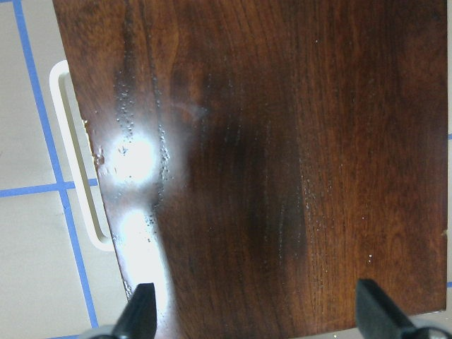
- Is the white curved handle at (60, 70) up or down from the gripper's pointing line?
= Up
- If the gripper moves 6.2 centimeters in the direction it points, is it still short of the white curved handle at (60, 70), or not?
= Yes
